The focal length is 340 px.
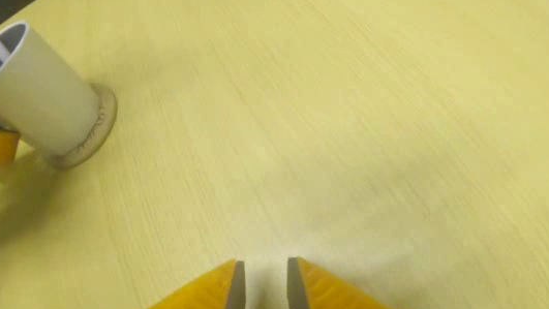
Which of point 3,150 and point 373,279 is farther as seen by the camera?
point 3,150

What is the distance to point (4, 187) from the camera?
0.242 metres

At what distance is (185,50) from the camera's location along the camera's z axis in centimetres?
27.7

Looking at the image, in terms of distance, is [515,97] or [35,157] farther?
[35,157]

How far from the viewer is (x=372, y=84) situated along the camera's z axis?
219 mm

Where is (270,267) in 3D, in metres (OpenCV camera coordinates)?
(-0.002, 0.069, 0.175)

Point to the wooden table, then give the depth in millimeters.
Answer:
(378, 103), 211 millimeters

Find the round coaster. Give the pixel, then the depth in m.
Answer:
(101, 119), 0.253 m

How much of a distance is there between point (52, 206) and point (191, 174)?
0.410ft

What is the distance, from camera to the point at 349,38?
0.801ft

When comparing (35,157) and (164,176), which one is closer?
(164,176)

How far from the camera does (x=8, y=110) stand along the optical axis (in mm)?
177

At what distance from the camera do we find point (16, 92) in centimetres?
17.3

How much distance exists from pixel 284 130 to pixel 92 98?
16.3cm

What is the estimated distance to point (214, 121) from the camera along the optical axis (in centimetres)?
23.2

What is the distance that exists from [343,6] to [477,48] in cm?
11.9

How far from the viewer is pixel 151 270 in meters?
0.186

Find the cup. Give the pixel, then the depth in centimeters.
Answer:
(37,93), 18.9 centimeters

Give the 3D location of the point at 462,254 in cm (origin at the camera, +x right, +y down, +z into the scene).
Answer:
(10.1, 6.1, 15.4)

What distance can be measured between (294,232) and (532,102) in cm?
19.0
